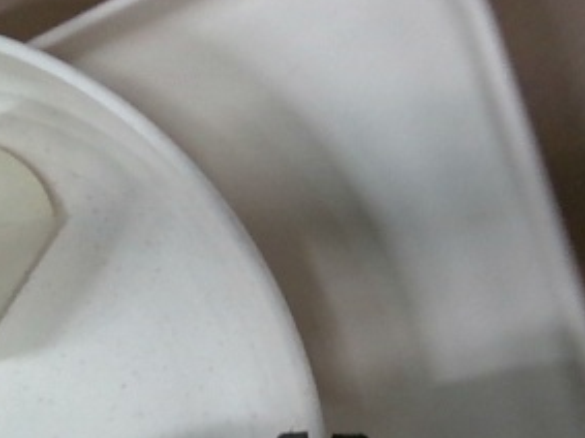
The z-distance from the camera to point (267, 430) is 17.1 centimeters.
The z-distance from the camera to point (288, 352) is 16.1 centimeters.
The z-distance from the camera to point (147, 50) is 18.4 centimeters.
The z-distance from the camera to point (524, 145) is 14.6 centimeters.
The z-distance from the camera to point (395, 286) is 16.6 centimeters.
